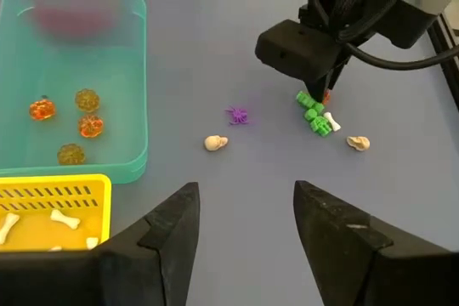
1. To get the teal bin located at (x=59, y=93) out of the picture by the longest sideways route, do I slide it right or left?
Right.
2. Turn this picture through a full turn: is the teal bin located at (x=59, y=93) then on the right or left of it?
Left.
